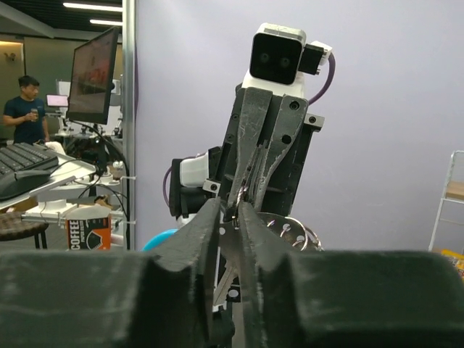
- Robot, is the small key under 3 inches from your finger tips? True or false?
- true
